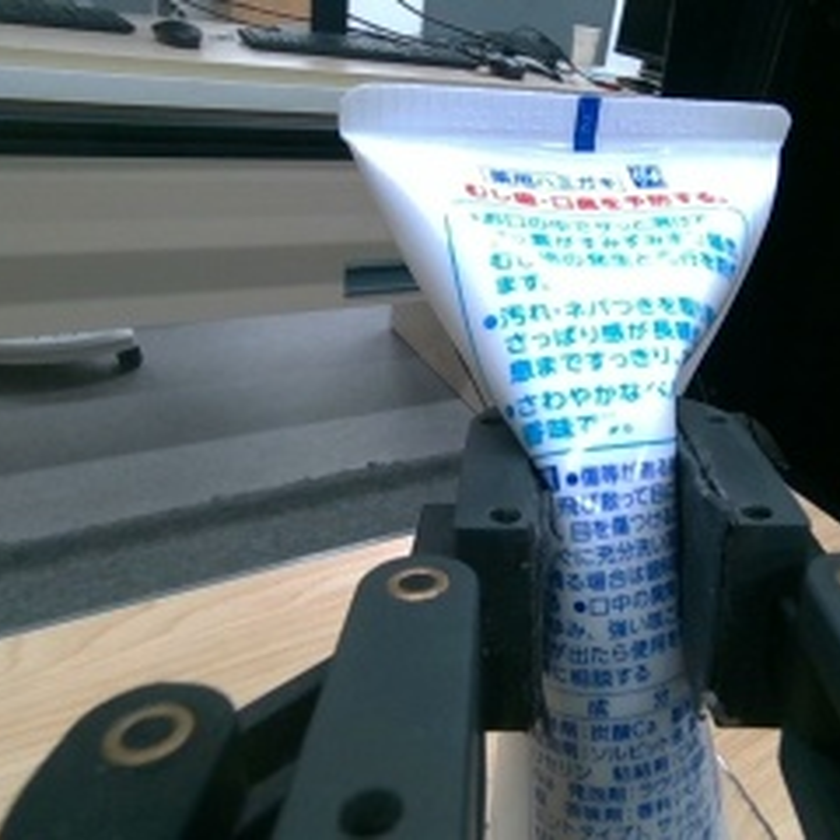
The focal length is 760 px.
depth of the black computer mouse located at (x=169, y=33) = 102.5 cm.
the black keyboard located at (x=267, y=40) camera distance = 113.1 cm.
